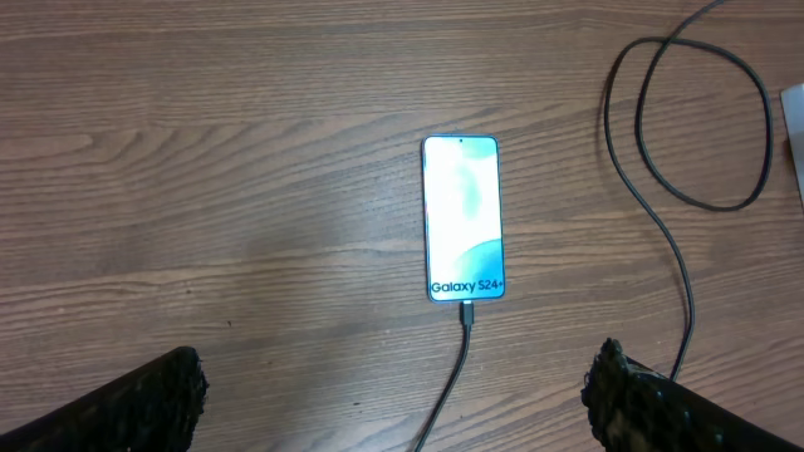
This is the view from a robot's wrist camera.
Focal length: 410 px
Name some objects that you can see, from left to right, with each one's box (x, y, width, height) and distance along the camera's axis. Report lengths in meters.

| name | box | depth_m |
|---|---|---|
| black cable | [415, 301, 59, 151] | 0.390 |
| smartphone | [422, 136, 83, 167] | 0.397 |

